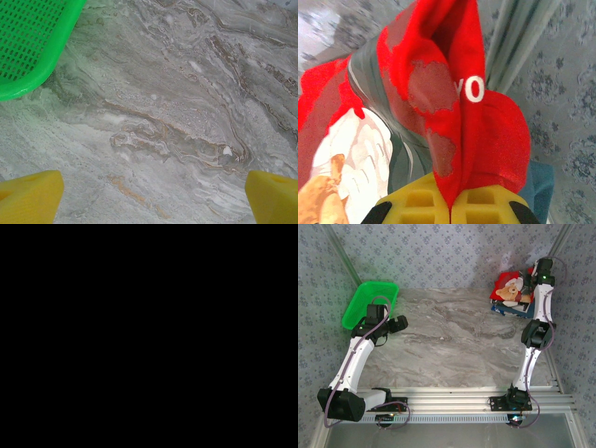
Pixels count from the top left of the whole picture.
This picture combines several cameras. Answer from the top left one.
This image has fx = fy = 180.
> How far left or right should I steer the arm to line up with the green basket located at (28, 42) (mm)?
left: 196 mm
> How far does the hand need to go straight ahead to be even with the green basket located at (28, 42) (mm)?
230 mm
